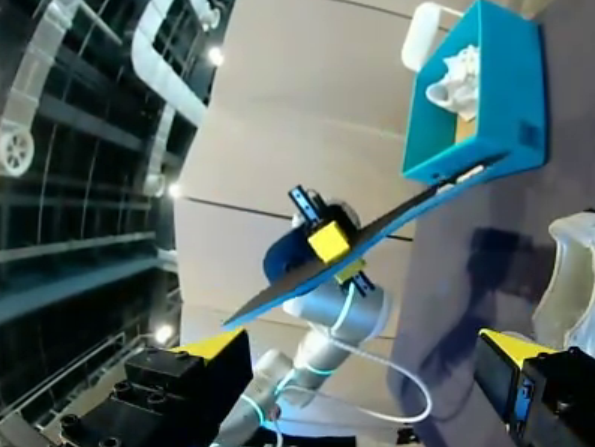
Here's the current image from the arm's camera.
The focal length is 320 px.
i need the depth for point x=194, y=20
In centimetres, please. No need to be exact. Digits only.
526

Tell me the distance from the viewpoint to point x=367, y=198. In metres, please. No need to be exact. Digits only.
1.78

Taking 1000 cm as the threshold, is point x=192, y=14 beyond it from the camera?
No

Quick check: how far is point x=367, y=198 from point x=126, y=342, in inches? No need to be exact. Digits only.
256

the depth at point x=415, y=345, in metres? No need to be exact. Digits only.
0.79

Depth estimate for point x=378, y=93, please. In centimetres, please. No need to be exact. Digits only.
183

